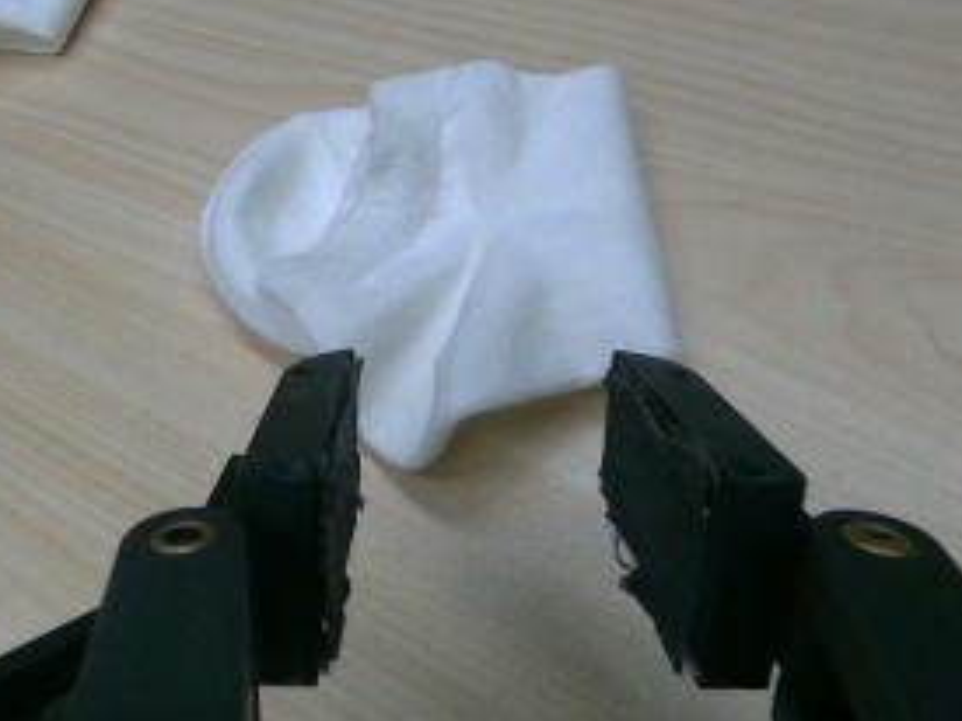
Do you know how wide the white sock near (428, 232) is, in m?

Close to 0.087 meters.

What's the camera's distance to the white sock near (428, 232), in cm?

15.8 centimeters from the camera.

